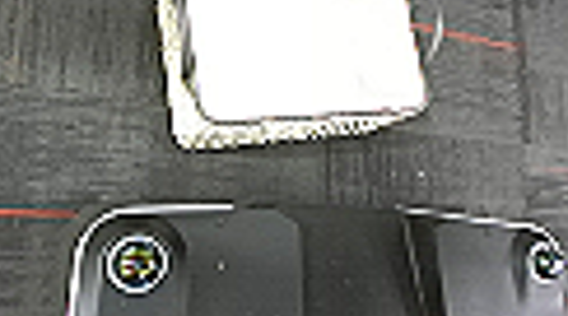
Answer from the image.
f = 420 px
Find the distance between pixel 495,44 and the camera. 103.7 centimeters
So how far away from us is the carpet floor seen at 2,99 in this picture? 62.1 centimeters
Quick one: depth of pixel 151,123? 69.6 centimeters
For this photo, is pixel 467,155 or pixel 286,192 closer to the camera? Pixel 286,192
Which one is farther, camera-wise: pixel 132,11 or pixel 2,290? Pixel 132,11
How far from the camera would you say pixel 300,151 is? 79.3 centimeters
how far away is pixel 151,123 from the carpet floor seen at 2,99 21.3 centimeters
